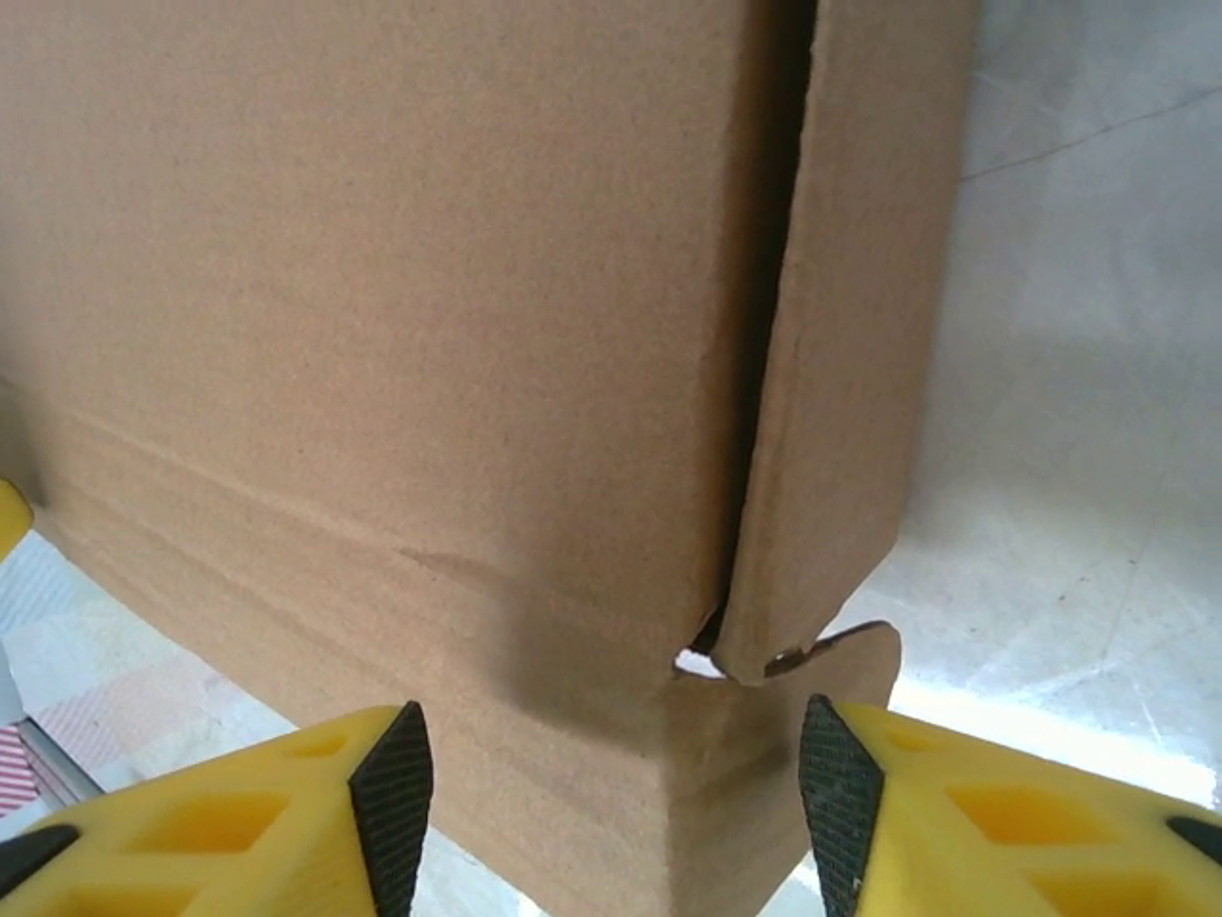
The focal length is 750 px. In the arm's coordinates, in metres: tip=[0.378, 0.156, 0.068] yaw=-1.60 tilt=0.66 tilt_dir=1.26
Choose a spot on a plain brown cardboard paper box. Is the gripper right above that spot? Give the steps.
Plain brown cardboard paper box: pixel (401, 371)
Going straight down, the gripper lands at: (614, 744)
Offset right in the image ≈ -0.029 m
Offset up in the image ≈ 0.045 m
Image right, in the arm's axes = (cos(yaw), sin(yaw)) = (cos(-1.60), sin(-1.60)) = (-0.029, -1.000)
Image up, in the arm's axes = (-sin(yaw), cos(yaw)) = (1.000, -0.029)
Move = offset right · image right + offset up · image up = -0.029 · (-0.029, -1.000) + 0.045 · (1.000, -0.029) = (0.046, 0.028) m
New position = tip + move = (0.378, 0.156) + (0.046, 0.028) = (0.424, 0.184) m
Length of the move = √(0.046² + 0.028²) = 0.054 m
Lined up (within 0.02 m)? 0.054 ≥ 0.02, so no
